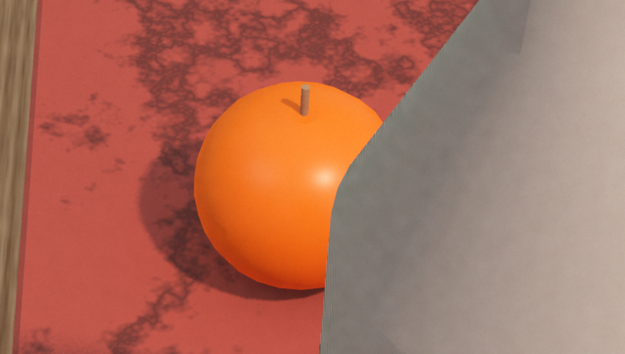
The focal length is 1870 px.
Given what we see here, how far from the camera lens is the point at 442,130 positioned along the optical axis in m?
0.303

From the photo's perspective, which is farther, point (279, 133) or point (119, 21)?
point (119, 21)

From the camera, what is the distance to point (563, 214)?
0.294 m

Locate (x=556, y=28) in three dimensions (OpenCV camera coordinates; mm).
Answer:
(37, -22, 282)

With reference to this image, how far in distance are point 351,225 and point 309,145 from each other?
0.213 meters

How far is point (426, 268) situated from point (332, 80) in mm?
340

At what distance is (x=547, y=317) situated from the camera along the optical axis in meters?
0.301

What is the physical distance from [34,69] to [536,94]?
37.7 cm

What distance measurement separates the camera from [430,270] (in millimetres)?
306

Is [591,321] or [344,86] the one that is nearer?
[591,321]

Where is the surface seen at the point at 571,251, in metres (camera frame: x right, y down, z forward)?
(0.041, 0.012, 0.296)

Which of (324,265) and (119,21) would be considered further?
(119,21)

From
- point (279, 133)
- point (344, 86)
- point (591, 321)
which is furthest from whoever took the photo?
point (344, 86)

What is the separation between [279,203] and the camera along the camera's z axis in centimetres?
53.4

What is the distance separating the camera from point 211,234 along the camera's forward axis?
0.553m

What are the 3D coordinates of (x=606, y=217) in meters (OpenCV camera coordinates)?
(0.046, 0.006, 0.295)

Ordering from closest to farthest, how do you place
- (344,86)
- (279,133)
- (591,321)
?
(591,321), (279,133), (344,86)

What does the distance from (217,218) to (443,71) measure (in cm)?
24.6

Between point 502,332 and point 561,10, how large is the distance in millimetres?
55

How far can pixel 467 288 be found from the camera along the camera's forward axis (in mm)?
303

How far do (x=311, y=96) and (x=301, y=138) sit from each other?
18 millimetres

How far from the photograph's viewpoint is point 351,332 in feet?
1.067

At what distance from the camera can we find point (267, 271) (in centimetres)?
54.8
